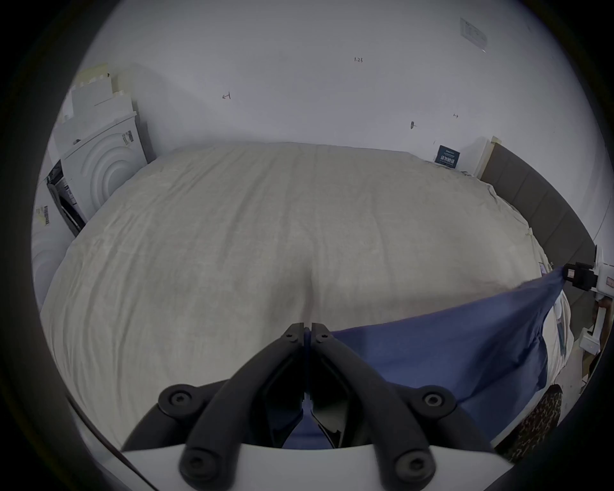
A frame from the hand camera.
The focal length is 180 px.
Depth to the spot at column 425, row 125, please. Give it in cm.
70.6
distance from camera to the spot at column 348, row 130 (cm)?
79.8
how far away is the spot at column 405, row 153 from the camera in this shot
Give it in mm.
821
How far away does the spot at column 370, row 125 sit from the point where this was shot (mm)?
764
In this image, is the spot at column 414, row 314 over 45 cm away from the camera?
no
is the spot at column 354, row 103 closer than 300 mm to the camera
no
